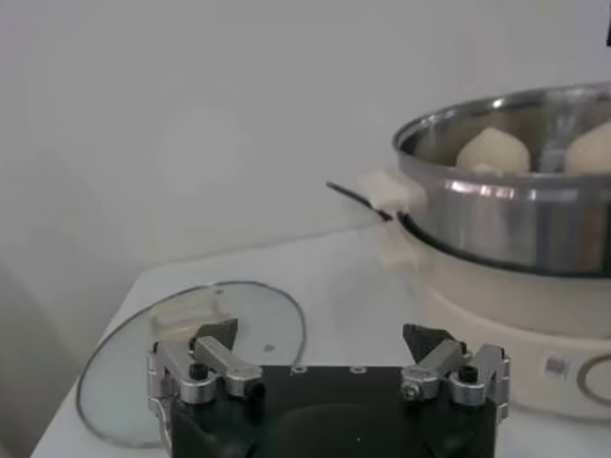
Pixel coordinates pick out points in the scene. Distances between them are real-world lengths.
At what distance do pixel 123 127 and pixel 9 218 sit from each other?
26.0 centimetres

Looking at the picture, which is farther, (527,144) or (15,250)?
(15,250)

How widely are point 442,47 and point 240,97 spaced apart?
1.019 ft

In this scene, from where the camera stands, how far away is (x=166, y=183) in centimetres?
67.0

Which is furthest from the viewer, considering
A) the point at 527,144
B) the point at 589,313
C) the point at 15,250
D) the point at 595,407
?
the point at 15,250

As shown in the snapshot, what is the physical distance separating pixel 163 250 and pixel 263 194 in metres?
0.205

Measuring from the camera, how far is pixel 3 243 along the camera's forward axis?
689 millimetres

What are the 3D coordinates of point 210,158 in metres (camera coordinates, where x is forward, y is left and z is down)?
(0.657, 0.152, -0.113)

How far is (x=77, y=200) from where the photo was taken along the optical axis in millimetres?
670

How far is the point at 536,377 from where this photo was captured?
325 mm

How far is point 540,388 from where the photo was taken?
0.328m

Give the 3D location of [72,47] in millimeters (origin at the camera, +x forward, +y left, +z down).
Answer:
(577, 333, -259)

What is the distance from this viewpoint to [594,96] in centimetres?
44.1

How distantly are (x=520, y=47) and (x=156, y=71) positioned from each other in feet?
1.792

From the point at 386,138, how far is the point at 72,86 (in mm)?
485

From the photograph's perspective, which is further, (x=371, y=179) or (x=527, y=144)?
(x=527, y=144)

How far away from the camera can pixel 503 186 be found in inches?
10.84

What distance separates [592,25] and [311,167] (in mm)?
467

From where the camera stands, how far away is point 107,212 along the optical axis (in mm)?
682

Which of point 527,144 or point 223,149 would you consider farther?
point 223,149

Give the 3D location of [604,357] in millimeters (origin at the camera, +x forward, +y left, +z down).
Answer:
(298, -218, 94)

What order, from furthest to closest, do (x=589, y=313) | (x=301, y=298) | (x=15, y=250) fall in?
1. (x=15, y=250)
2. (x=301, y=298)
3. (x=589, y=313)

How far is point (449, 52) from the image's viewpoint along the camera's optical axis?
0.614 metres
